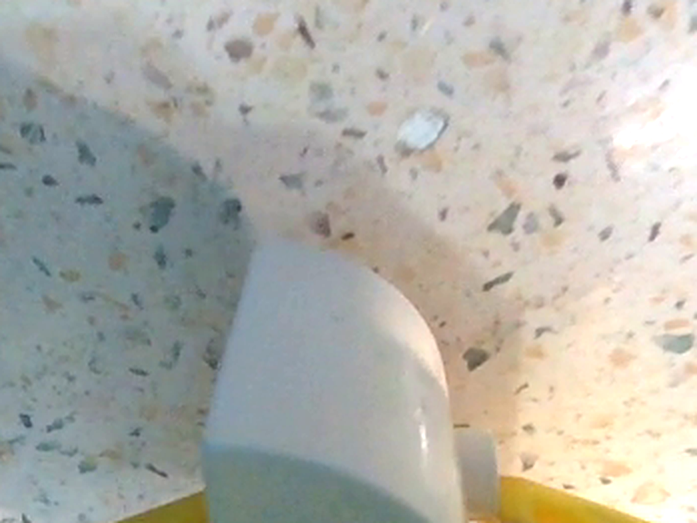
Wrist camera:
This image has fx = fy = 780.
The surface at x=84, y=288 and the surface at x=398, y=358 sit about 42 mm from each other.
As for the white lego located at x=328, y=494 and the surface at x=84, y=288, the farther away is the surface at x=84, y=288.
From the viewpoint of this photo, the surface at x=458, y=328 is 90 mm away.
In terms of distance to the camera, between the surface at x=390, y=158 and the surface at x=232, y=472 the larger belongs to the surface at x=390, y=158.
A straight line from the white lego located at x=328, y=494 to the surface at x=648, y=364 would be 51 mm long.
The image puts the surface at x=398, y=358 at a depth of 68 mm.
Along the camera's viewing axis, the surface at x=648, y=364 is 90 mm out.
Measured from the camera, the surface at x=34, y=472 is 104 mm away.
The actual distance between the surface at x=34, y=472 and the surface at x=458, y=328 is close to 59 mm.
